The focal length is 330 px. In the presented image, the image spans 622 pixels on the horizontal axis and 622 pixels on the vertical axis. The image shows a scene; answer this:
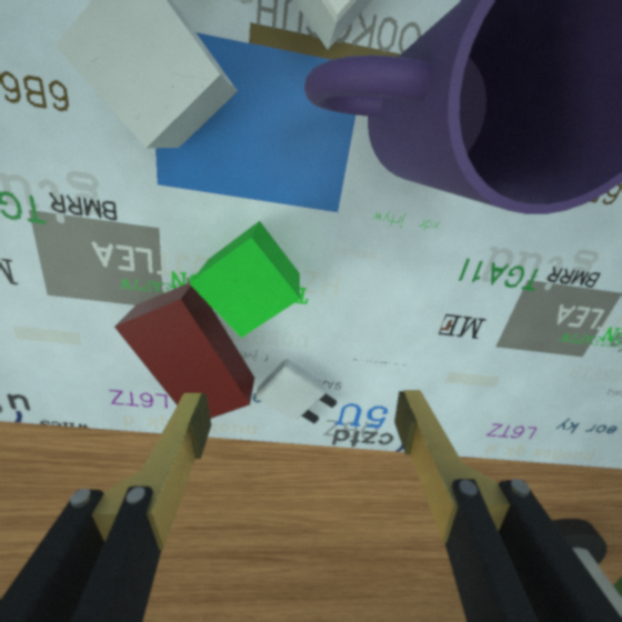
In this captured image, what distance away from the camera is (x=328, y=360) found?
0.832 feet

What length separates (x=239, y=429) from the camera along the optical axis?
0.282 metres

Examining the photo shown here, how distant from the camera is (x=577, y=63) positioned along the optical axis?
0.118 m

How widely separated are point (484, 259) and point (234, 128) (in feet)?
0.583

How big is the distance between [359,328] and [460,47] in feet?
0.586

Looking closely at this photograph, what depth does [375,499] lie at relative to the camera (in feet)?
1.094

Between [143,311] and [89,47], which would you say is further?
[143,311]

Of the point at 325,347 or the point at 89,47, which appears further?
the point at 325,347

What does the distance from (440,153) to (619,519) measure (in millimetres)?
495

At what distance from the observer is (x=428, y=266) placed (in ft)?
0.728

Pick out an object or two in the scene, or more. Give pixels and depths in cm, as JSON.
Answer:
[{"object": "block", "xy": [188, 349], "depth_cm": 20.8}, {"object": "plug", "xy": [293, 391], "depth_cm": 24.9}, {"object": "mug", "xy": [509, 102], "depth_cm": 15.8}, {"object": "cube", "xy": [249, 280], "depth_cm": 17.6}]

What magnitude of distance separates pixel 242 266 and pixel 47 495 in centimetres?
32.4

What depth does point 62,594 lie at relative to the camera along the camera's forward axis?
0.078m

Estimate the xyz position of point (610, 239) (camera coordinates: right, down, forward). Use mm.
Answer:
(201, -48, 219)

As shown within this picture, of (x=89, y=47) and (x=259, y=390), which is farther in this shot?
(x=259, y=390)

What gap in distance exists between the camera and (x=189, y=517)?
1.096 feet

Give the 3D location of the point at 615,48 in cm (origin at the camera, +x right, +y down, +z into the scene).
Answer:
(9.6, -8.3, 10.3)

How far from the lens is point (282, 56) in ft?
0.549
